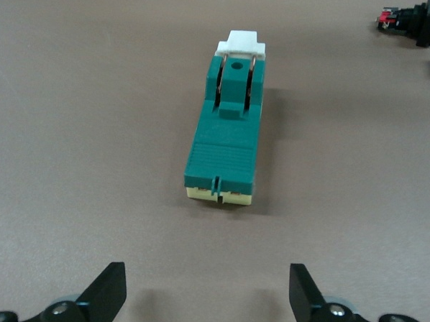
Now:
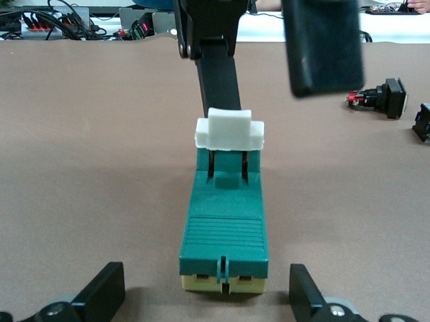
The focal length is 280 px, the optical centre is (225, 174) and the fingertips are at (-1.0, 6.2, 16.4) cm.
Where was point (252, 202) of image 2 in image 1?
[249, 133]
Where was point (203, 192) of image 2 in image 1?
[208, 121]
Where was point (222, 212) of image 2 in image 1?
[221, 140]
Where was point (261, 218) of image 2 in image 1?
[253, 147]
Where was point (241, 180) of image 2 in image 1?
[242, 111]
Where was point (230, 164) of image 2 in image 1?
[234, 96]
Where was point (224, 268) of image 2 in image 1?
[217, 185]
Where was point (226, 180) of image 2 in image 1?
[229, 111]
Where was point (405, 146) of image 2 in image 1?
[422, 81]
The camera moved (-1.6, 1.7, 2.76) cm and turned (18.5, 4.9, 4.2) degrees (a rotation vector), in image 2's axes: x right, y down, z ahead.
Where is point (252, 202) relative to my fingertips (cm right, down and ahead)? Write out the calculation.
Same point in image 1: (249, 133)
Lens distortion: small
Without the rotation = (249, 133) rotated by (-18.5, -4.9, -4.2) degrees = (225, 223)
Shift in x = 225 - 252 = -27 px
Pixels from centre = 225 - 225 = 0 px
Depth = (focal length * move right - pixels from centre * move ahead) / shift = (280 * (-1.6) - 0 * 2.76) / (-27) = (-448 - 0) / (-27) = -448 / (-27) = 16.6 cm
Right of the camera = (x - centre x) * depth / focal length = (252 - 225) * 16.6 / 280 = 1.6 cm
Down from the camera = (y - centre y) * depth / focal length = (202 - 174) * 16.6 / 280 = 1.7 cm
Offset = (right, down, depth) - fingertips = (1.6, 1.7, 16.6) - (-1.0, 6.2, 16.4) = (2.6, -4.5, 0.2) cm
Between the fingers? no
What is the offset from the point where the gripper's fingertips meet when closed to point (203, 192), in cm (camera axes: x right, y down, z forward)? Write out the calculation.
Same point in image 1: (208, 121)
Lens distortion: small
Without the rotation = (208, 121) rotated by (-18.5, -4.9, -4.2) degrees = (183, 214)
Shift in y = 214 - 192 = 22 px
Pixels from centre = 214 - 174 = 40 px
Depth = (focal length * move down - pixels from centre * move ahead) / shift = (280 * 1.7 - 40 * 2.76) / 22 = (476 - 110.4) / 22 = 365.6 / 22 = 16.6 cm
Right of the camera = (x - centre x) * depth / focal length = (203 - 225) * 16.6 / 280 = -1.3 cm
Down from the camera = (y - centre y) * depth / focal length = (192 - 174) * 16.6 / 280 = 1.1 cm
Offset = (right, down, depth) - fingertips = (-1.3, 1.1, 16.6) - (-1.0, 6.2, 16.4) = (-0.3, -5.1, 0.2) cm
Between the fingers? no
